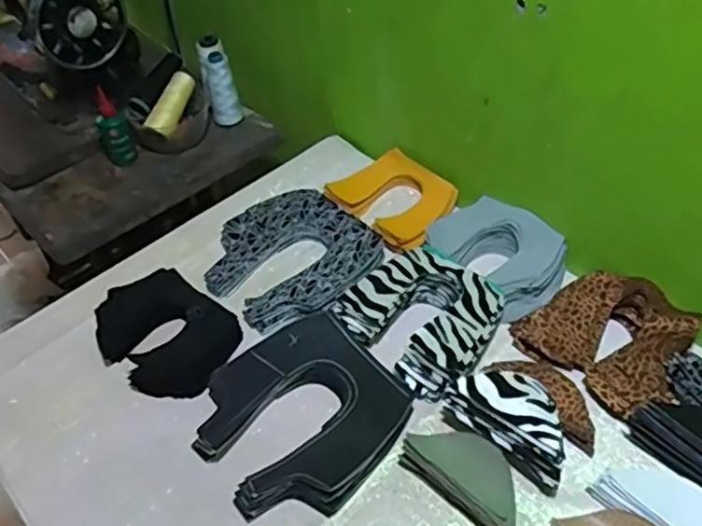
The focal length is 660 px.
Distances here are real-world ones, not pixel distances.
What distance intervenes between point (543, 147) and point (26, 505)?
62.1cm

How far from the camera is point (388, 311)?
70.7 centimetres

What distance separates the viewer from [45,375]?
71.8 cm

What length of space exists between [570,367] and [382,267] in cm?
22.6

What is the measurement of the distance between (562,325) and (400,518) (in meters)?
0.265

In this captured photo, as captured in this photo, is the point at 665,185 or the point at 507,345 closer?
the point at 665,185

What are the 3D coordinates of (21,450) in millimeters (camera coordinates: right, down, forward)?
(-330, 188, 658)

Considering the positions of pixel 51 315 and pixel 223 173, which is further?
pixel 223 173

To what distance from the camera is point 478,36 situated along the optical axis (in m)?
0.694

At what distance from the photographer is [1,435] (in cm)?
67.4

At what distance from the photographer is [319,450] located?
623 millimetres

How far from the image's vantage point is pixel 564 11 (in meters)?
0.597

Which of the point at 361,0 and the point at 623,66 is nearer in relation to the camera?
the point at 623,66

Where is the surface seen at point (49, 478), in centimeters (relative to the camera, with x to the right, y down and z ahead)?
(-28.8, 20.6, 62.9)

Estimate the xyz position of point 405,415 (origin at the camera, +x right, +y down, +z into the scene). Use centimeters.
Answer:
(5.3, 14.9, 64.1)

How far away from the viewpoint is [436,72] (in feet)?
2.567

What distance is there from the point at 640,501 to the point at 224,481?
37.3 centimetres

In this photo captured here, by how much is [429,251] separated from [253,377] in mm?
243

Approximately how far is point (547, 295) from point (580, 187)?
123 millimetres

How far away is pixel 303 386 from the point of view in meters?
0.682

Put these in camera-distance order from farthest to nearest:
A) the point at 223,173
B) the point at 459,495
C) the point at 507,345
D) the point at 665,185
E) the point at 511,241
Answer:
the point at 223,173 → the point at 511,241 → the point at 507,345 → the point at 665,185 → the point at 459,495

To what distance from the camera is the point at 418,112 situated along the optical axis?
855 mm

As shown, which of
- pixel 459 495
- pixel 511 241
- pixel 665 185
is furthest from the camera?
pixel 511 241
